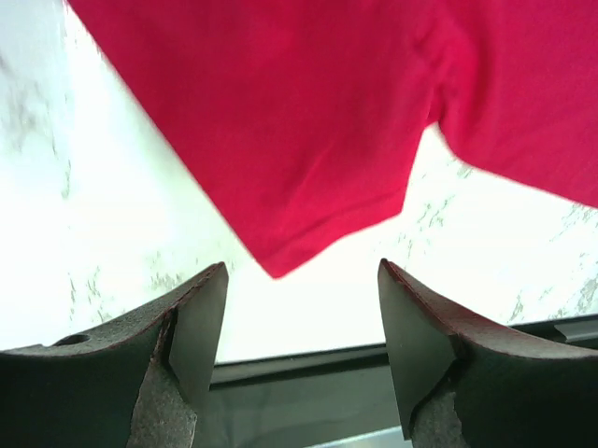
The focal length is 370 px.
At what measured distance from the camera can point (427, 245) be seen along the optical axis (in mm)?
275

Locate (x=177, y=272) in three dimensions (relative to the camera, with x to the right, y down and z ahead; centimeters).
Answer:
(-7.6, 2.8, 21.8)

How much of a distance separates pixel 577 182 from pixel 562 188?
0.016 m

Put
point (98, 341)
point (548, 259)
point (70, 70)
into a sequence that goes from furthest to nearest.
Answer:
point (548, 259) → point (70, 70) → point (98, 341)

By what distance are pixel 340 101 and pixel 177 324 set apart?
13.8 cm

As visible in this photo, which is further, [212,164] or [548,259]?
[548,259]

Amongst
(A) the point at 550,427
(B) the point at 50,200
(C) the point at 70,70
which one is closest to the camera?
(A) the point at 550,427

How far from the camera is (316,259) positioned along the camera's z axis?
248mm

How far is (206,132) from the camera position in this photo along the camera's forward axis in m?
0.176

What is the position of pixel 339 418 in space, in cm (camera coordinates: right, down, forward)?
(3.6, 19.7, 37.1)

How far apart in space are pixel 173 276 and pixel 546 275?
0.344 metres

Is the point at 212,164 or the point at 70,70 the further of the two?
the point at 212,164

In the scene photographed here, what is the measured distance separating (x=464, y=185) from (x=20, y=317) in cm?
28.6

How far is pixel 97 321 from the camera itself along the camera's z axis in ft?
0.719

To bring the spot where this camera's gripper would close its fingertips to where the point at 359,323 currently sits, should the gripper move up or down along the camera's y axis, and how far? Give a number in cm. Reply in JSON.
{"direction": "down", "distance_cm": 6.2}

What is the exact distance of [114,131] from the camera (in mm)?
165

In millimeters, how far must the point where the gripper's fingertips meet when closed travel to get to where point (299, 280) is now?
105

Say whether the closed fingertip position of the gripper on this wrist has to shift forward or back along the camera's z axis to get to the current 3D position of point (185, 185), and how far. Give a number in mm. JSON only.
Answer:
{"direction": "forward", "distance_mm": 41}

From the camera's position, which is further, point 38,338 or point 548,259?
point 548,259

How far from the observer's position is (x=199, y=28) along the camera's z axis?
0.151m

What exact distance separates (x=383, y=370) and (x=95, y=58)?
33.1 centimetres

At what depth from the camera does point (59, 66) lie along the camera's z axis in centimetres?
14.6

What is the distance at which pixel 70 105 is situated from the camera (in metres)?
0.155

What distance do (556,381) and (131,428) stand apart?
7.3cm

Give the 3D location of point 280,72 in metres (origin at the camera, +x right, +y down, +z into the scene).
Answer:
(-0.011, -0.071, 0.169)

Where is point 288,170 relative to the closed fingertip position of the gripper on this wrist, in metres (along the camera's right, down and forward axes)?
(-0.007, -0.049, 0.050)

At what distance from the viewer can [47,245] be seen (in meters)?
0.184
